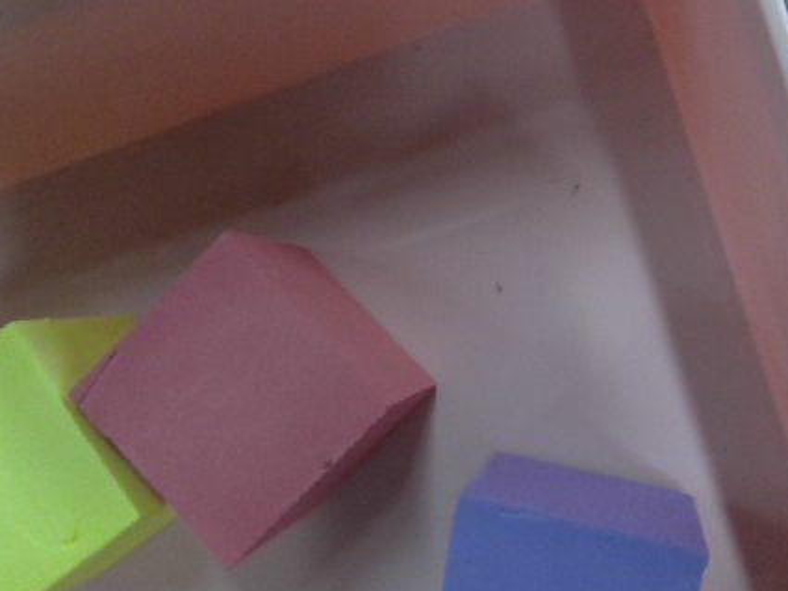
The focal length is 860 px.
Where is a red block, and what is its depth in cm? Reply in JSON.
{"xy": [256, 384], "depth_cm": 21.6}
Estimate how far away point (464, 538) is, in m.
0.207
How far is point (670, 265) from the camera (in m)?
0.263
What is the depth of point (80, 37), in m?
0.214
